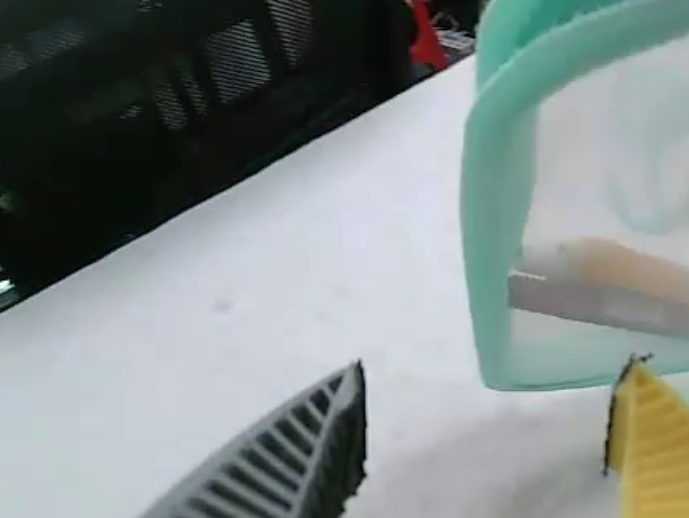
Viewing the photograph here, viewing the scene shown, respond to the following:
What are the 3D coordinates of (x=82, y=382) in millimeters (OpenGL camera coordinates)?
(-147, -69, -429)

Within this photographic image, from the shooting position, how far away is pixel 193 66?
655mm

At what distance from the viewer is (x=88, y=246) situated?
2.378 feet

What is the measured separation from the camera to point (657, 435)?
0.11m

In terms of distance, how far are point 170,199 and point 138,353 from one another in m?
0.32

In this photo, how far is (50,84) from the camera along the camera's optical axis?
1.961 feet

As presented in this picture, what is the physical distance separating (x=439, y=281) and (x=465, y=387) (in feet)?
0.24

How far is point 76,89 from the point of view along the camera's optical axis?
0.61 m

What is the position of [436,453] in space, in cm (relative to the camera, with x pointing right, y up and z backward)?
(3.9, -8.2, -30.8)

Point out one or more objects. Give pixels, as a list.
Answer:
- pouch (652,238)
- dark mesh rack (141,92)

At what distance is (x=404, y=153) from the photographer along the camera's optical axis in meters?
0.48

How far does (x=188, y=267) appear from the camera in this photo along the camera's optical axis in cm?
47.6

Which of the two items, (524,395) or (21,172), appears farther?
(21,172)

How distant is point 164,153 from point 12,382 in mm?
298

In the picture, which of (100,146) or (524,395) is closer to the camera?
(524,395)

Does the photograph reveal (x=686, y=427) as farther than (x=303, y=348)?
No

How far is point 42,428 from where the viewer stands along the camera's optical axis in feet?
1.35

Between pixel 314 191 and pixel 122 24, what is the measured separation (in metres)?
0.24
